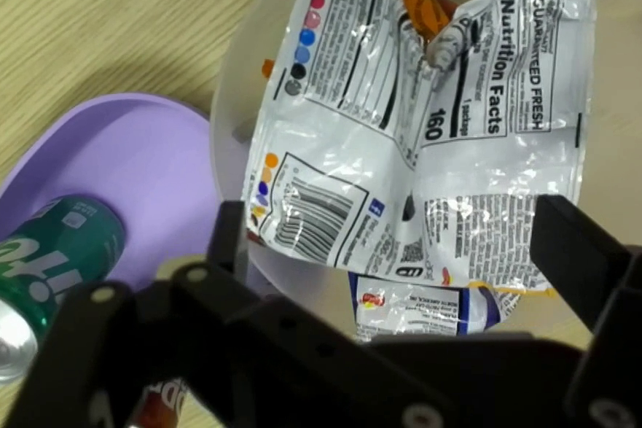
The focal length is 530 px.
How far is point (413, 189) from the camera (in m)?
0.20
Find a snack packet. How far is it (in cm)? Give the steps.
Pixel: (383, 204)
Endpoints: (263, 97), (583, 139)
Size in pixels = sqrt((583 - 263)^2 + (139 - 97)^2) = 323 px
Real size: about 10.8 cm
Depth = focal length * real size / size in pixels = 530 * 10.8 / 323 = 17.7 cm
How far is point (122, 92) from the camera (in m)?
0.31
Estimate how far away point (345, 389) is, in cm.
7.4
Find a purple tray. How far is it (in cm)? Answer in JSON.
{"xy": [121, 153], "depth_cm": 32.1}
